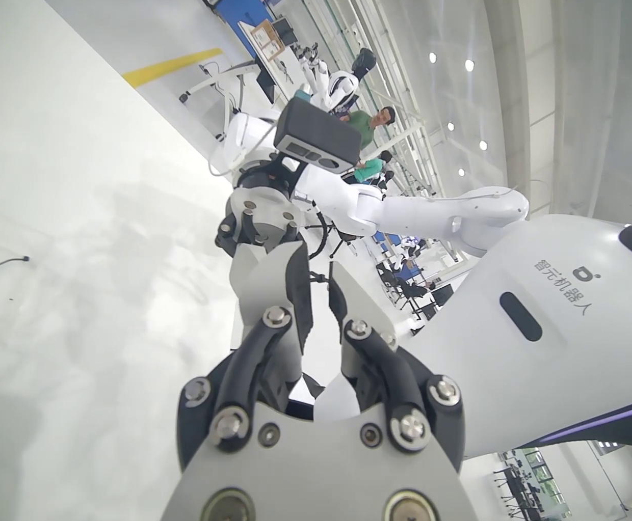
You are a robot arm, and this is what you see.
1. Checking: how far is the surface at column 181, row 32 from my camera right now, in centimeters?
The camera is 257.7 centimeters from the surface at column 181, row 32.
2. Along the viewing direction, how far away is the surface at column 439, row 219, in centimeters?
Approximately 42.6 centimeters.
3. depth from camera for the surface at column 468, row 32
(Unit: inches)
I'd estimate 138.7 inches.
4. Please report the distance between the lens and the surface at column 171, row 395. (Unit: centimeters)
Looks like 28.5 centimeters.
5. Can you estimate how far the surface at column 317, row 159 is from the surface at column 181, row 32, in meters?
Best guess: 3.727 meters.
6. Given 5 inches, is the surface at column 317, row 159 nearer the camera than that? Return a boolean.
false
